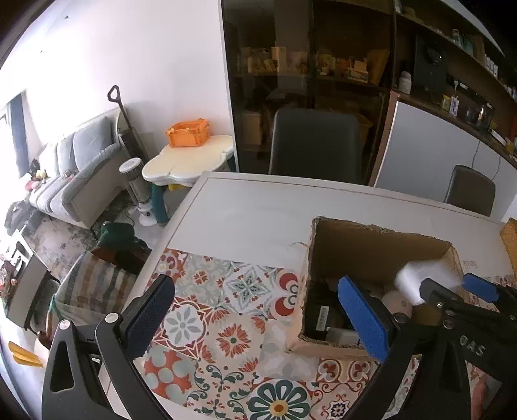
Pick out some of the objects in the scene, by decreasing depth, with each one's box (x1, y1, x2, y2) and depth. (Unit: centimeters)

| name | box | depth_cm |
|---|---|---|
| black vacuum cleaner | [107, 85, 149, 164] | 130.7 |
| orange plastic basket | [165, 118, 209, 147] | 123.4 |
| brown cardboard box | [241, 110, 262, 145] | 105.8 |
| black office chair | [269, 108, 362, 184] | 75.2 |
| brown cardboard box | [286, 217, 463, 360] | 25.0 |
| beige round object | [381, 290, 412, 318] | 24.3 |

